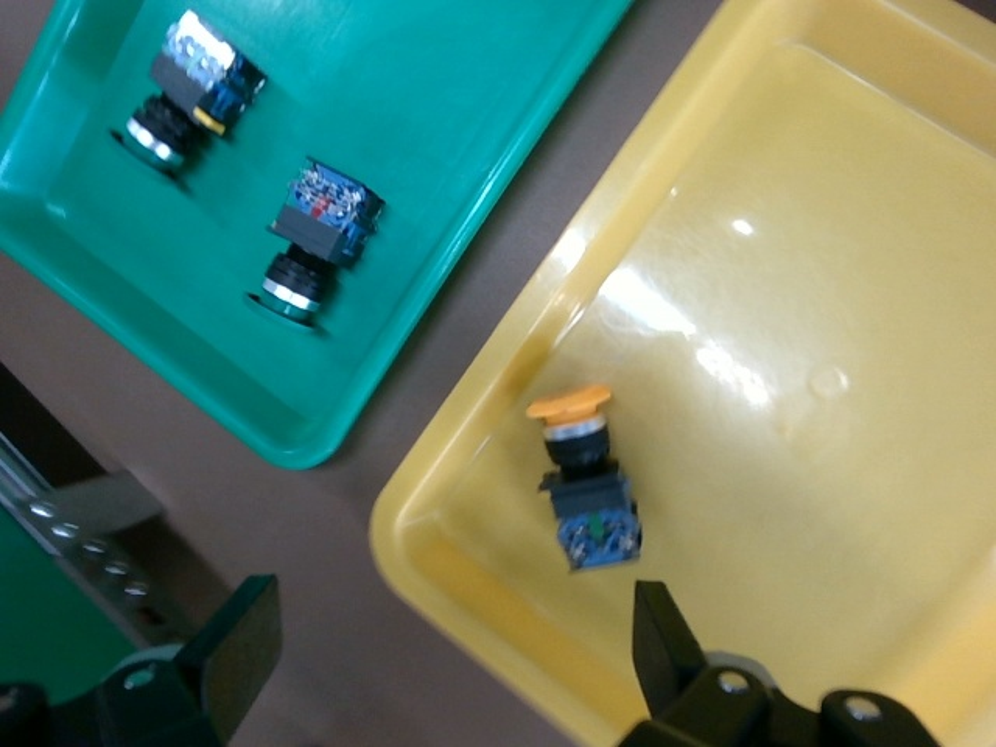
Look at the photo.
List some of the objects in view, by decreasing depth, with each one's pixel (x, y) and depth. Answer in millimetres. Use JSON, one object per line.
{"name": "green plastic tray", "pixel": [436, 105], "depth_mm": 295}
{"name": "yellow plastic tray", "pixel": [783, 282], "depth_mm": 269}

